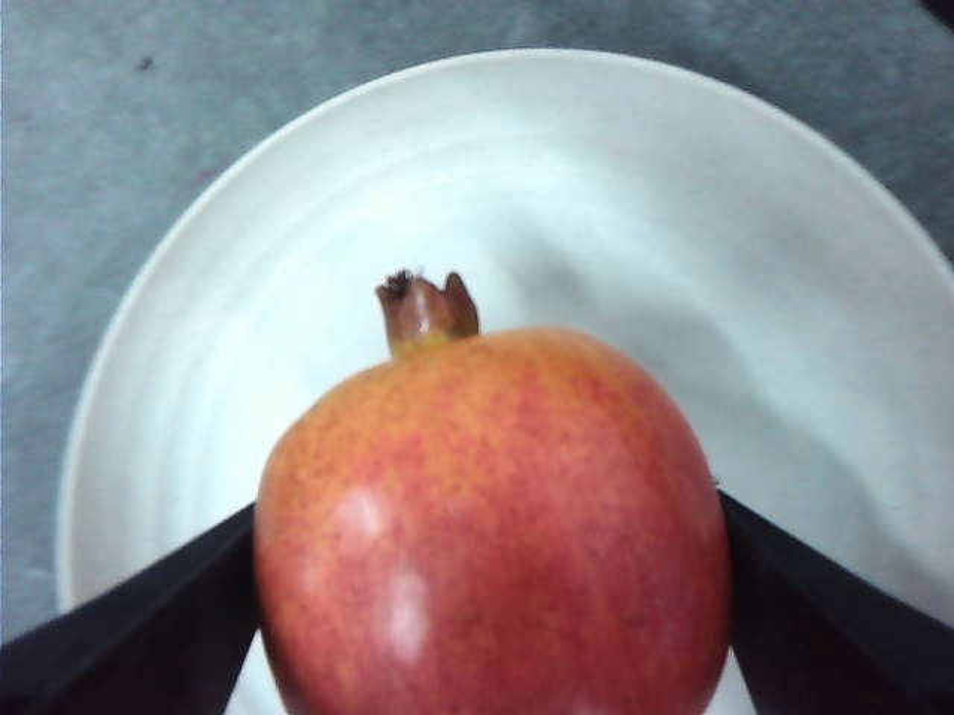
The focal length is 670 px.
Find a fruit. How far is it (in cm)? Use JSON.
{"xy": [492, 529], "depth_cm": 8.1}
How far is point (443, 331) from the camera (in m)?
0.105
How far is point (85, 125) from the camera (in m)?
0.195
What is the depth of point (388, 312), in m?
0.109
